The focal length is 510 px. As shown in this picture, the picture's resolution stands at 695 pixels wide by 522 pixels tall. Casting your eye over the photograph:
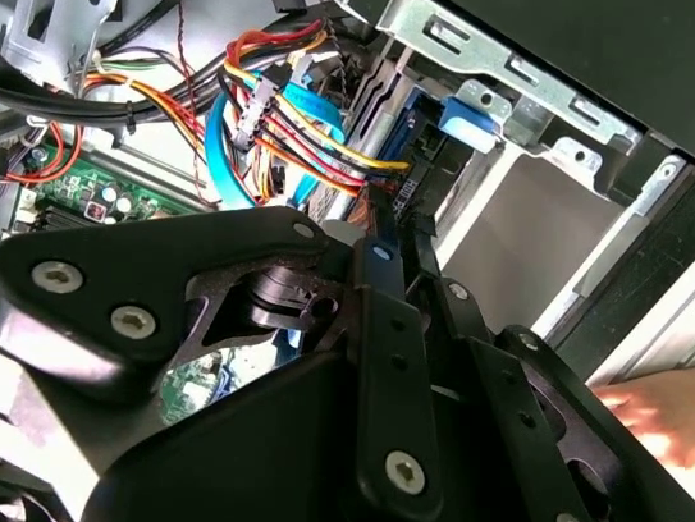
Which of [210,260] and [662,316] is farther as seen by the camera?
[662,316]

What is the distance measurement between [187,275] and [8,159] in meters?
0.260

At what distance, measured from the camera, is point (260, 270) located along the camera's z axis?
10.5 centimetres

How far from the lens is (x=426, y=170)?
16.7 cm

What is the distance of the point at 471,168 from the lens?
17.0cm

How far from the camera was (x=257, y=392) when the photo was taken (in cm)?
7.7

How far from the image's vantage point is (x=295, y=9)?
0.741 ft

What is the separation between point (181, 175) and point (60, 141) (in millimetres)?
68

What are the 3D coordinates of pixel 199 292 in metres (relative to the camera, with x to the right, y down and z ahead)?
(-0.025, 0.005, 0.087)

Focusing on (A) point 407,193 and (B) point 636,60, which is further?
(A) point 407,193

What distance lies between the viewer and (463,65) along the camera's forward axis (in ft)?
0.451

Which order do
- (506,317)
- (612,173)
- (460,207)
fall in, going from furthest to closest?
(506,317) → (460,207) → (612,173)

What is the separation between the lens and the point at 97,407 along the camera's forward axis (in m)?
0.067

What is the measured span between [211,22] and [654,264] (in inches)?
9.93

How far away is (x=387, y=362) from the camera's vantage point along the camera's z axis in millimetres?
83

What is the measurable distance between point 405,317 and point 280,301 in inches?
1.15

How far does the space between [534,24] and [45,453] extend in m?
0.138

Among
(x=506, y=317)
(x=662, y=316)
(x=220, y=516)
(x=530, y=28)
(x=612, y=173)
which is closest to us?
(x=220, y=516)

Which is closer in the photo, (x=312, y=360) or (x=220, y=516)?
(x=220, y=516)

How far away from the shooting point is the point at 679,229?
6.14 inches

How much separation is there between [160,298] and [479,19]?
10.7 cm

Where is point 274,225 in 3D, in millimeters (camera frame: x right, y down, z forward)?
(-15, -7, 106)

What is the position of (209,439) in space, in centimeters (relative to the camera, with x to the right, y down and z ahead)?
(-1.8, 2.3, 6.6)
